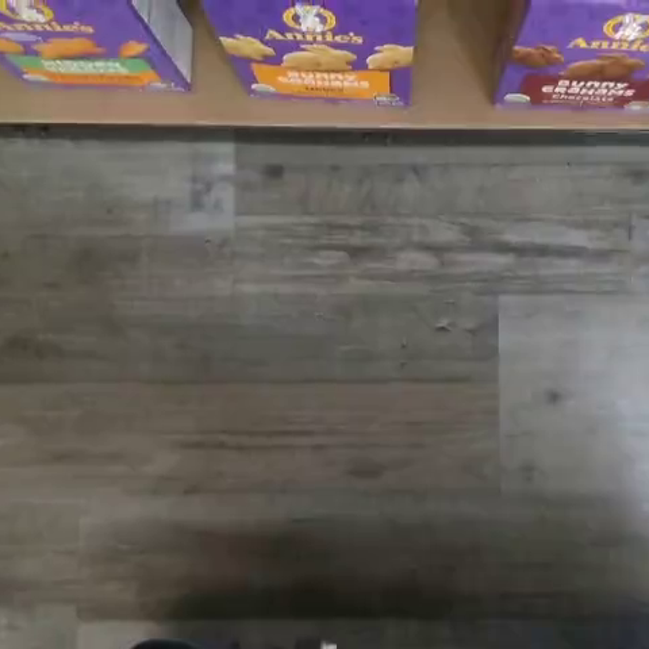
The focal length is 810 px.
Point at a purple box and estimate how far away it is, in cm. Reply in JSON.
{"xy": [333, 50], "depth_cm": 57.8}
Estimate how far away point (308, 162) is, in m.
0.766
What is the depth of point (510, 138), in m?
0.770
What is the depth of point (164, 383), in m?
0.756
